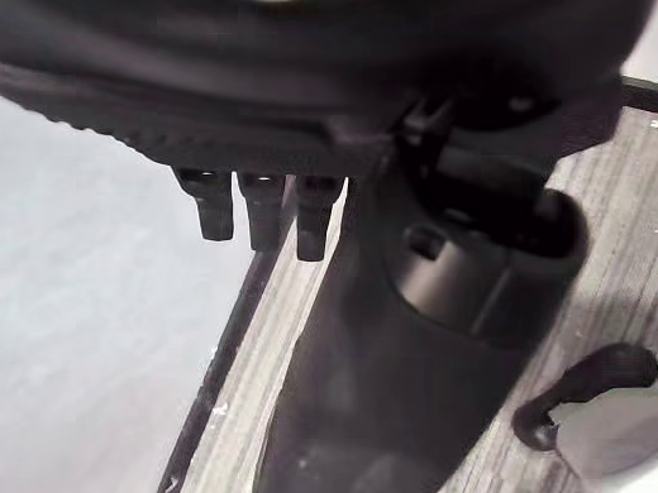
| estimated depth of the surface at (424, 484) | 84 millimetres |
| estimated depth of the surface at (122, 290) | 443 millimetres |
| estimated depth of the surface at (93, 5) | 43 millimetres |
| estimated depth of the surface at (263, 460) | 107 millimetres |
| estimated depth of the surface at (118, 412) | 503 millimetres |
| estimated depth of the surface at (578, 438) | 325 millimetres |
